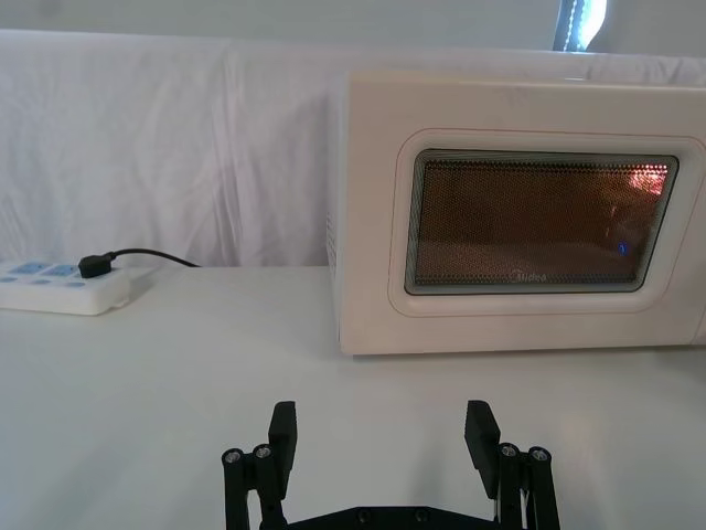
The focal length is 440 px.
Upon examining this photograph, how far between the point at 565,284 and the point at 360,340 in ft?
0.640

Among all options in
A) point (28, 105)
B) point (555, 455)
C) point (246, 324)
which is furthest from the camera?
point (28, 105)

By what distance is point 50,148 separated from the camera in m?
0.607

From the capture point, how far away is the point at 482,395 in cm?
37.1

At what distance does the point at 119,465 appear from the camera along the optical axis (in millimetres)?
293

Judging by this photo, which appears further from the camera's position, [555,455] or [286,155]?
[286,155]

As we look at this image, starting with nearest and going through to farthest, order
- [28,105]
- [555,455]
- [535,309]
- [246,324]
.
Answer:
[555,455] < [535,309] < [246,324] < [28,105]

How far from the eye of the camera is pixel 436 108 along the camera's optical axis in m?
0.317

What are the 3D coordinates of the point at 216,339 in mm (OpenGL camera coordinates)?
(-144, -77, -448)

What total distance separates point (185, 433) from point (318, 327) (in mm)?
183

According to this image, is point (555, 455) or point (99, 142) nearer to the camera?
point (555, 455)

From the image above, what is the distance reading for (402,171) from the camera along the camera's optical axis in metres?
0.335

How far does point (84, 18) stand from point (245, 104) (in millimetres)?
420

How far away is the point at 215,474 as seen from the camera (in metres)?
0.289

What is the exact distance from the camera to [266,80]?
60.9 centimetres

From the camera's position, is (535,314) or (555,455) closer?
(555,455)

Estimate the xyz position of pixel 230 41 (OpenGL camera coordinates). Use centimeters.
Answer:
(-17.4, 30.5, -59.5)

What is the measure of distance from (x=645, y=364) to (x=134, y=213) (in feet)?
2.220

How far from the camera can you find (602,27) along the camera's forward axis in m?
0.861

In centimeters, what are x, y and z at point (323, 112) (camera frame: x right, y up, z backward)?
(-4.8, 22.1, -63.4)

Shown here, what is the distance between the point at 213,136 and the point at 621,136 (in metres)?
0.510

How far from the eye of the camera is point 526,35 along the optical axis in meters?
0.860

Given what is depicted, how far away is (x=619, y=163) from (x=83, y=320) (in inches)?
21.53
